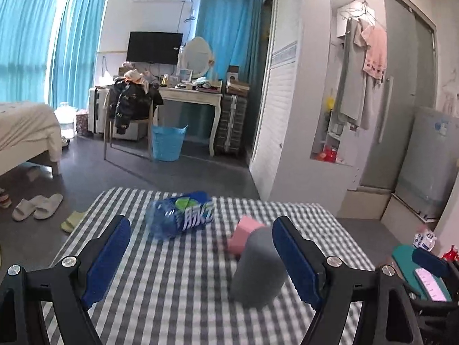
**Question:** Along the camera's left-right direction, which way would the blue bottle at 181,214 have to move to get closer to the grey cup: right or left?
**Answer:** Right.

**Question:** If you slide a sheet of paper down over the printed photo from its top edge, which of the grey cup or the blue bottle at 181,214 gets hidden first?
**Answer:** The blue bottle.

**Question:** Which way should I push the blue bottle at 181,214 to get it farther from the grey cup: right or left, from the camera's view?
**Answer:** Left.

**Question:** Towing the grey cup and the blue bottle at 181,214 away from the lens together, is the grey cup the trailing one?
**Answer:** Yes.

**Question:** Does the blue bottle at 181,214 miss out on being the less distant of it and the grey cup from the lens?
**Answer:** Yes.

